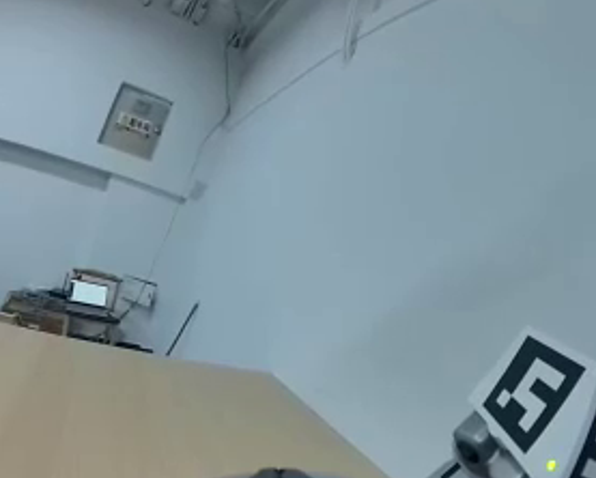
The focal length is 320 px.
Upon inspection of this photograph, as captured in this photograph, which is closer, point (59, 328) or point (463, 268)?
point (463, 268)

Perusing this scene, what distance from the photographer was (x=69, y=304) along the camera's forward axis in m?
1.968

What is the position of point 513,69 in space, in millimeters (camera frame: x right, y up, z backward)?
(519, 428, -708)

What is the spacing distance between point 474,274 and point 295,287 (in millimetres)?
627

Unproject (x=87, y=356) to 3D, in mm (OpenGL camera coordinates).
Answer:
(-510, -267, -653)

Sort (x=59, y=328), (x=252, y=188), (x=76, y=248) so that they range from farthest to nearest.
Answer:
(x=76, y=248), (x=59, y=328), (x=252, y=188)

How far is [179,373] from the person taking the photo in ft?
2.502

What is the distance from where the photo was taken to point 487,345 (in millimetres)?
553

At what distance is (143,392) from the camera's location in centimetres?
58.0

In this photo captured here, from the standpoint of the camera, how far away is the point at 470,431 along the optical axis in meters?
0.160

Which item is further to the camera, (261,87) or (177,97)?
(177,97)

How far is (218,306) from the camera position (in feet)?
5.273

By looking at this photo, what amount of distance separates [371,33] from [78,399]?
5.186 feet

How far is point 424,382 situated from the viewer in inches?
24.51

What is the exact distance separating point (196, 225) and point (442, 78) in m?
1.954

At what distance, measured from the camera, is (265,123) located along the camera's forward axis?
1.922 m

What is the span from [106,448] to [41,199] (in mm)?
2650

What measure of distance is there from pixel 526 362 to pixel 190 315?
77.20 inches

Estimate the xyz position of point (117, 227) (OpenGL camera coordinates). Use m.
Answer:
(-1.496, 0.143, -2.504)

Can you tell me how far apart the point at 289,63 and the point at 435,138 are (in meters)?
1.423

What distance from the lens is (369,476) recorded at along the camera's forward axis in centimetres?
53.6

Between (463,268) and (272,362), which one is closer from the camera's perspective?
(463,268)

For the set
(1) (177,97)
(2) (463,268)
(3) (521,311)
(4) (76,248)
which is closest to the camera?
(3) (521,311)
